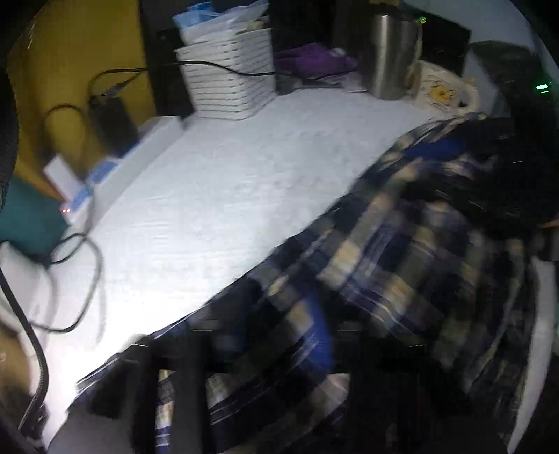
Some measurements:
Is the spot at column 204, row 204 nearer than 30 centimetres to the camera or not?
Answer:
Yes.
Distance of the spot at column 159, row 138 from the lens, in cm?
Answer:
Its depth is about 22.6 centimetres.
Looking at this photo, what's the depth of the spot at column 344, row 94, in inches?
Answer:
Depth: 10.7 inches.
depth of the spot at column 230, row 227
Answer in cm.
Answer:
It's about 15.9 centimetres away.
